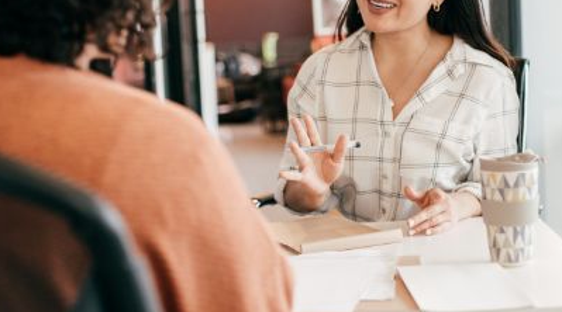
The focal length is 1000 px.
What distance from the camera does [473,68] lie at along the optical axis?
2.26m

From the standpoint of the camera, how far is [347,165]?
2.30m

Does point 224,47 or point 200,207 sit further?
point 224,47

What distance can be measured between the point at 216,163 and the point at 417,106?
4.45 feet

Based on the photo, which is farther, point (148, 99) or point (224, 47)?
point (224, 47)

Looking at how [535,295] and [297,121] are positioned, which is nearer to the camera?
[535,295]

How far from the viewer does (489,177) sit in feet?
5.20

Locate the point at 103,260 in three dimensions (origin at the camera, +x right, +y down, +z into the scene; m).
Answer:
(-0.12, 0.07, 0.66)

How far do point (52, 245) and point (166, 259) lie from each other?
0.54ft

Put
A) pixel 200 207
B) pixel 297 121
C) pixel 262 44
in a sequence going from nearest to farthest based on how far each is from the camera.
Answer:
pixel 200 207, pixel 297 121, pixel 262 44

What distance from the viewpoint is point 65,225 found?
74cm

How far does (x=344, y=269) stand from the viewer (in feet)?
5.15

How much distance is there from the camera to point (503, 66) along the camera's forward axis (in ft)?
7.54

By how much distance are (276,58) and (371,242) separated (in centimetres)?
1286

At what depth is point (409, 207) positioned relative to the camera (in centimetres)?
225

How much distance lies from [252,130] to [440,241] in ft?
33.2

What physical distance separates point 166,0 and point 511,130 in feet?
4.00

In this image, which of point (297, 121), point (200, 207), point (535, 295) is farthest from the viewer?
point (297, 121)

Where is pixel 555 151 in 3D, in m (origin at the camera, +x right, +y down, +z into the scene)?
(0.85, -0.02, 3.06)

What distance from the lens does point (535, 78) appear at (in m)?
3.28

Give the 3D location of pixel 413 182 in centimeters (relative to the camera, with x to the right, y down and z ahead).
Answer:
(30, 6, 223)

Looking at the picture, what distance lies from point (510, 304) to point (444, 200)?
1.73 ft

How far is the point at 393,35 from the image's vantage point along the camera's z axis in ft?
7.72
